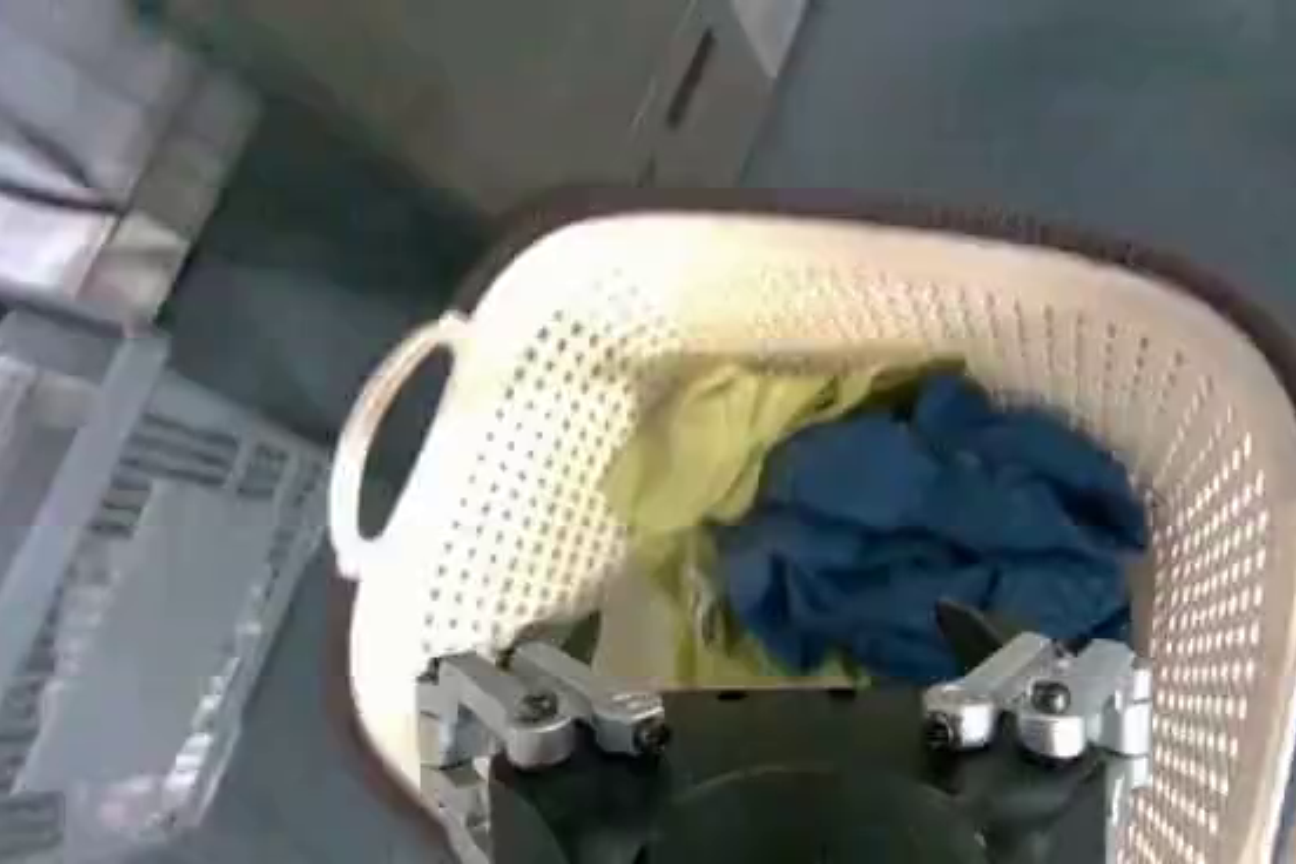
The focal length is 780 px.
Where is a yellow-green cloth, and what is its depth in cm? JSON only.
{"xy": [684, 468], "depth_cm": 50.0}
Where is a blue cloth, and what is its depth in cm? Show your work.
Pixel: (956, 503)
Endpoints: (727, 593), (1124, 470)
Apparent size = sqrt((1124 - 727)^2 + (593 - 470)^2) = 416 px
Actual size: about 23.3 cm
Depth = focal length * actual size / apparent size = 780 * 23.3 / 416 = 43.7 cm
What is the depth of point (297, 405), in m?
0.78
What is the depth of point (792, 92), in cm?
63.6
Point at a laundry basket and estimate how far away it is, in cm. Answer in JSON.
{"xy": [642, 282], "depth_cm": 44.3}
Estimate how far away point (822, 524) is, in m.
0.47
